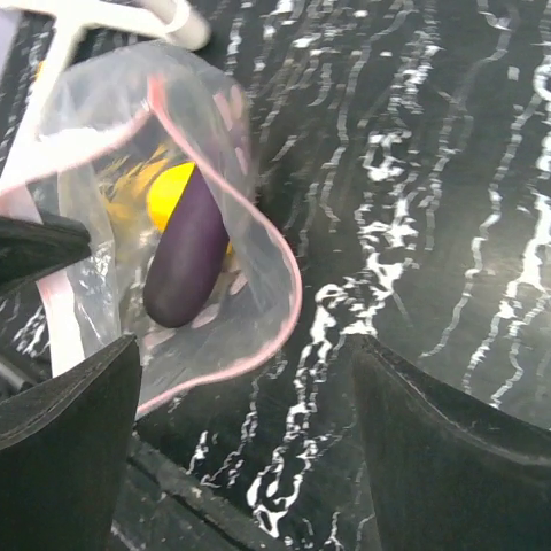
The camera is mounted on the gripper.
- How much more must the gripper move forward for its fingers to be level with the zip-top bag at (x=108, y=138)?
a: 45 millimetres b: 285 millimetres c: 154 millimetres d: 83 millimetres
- d
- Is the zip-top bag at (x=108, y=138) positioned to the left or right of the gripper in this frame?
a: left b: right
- a
